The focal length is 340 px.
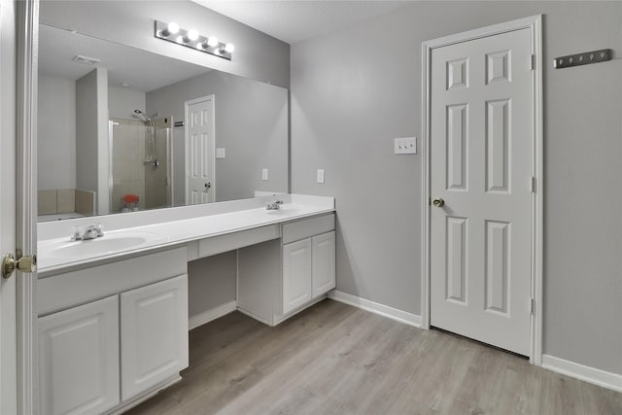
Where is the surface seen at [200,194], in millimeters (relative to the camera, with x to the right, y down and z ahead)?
(-807, -92, 2486)

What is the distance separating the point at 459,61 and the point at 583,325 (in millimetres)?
1720

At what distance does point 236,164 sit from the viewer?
2723 millimetres

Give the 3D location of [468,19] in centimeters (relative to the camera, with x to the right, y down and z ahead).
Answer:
(101, -119, 216)

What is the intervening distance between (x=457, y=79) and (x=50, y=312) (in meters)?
2.49

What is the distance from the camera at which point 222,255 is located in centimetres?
269

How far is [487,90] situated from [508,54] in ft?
0.72

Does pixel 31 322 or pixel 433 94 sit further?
pixel 433 94

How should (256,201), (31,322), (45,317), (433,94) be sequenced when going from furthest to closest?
(256,201)
(433,94)
(45,317)
(31,322)

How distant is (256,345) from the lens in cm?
227

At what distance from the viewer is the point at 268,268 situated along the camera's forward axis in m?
2.54

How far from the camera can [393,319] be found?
8.59 feet

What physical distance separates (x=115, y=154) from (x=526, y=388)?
2649mm

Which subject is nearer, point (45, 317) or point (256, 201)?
point (45, 317)

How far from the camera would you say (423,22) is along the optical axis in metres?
2.35

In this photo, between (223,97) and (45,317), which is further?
(223,97)

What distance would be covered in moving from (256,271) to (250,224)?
1.90ft

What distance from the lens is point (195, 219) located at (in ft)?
7.96

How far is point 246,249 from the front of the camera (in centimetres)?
271

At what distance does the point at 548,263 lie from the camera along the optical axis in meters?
1.97

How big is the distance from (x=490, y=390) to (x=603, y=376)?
629 mm

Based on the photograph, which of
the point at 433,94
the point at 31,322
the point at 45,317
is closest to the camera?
the point at 31,322

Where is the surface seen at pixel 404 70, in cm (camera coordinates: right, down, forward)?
(68, -99, 245)
